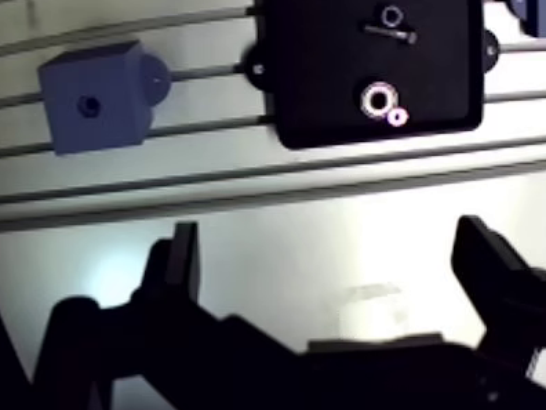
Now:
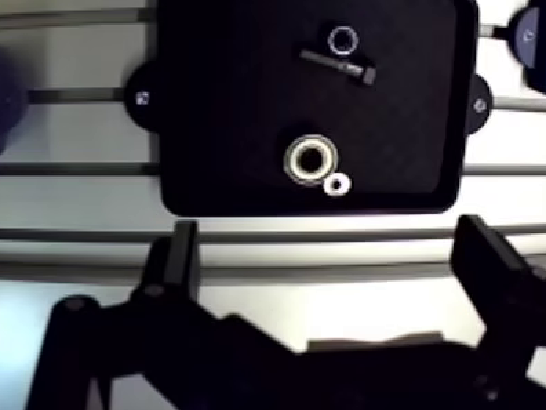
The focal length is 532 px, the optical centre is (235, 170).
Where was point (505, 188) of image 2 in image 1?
[518, 110]
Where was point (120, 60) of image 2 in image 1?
[238, 44]
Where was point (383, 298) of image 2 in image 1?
[439, 200]
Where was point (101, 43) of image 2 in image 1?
[223, 33]
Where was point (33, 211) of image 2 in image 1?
[178, 162]
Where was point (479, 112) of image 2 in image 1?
[490, 55]
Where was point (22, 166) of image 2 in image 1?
[172, 127]
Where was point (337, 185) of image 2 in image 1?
[397, 117]
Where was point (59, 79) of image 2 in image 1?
[192, 61]
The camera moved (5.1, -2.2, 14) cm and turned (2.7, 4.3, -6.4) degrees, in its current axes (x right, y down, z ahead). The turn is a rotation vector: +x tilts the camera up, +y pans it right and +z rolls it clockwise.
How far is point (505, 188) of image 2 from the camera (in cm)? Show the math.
In image 1: (518, 110)
Lens distortion: too large to triangulate
Depth by eye ~ 36.2 cm
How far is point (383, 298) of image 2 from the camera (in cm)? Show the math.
In image 1: (439, 200)
Lens distortion: too large to triangulate
Depth by eye ~ 37.8 cm
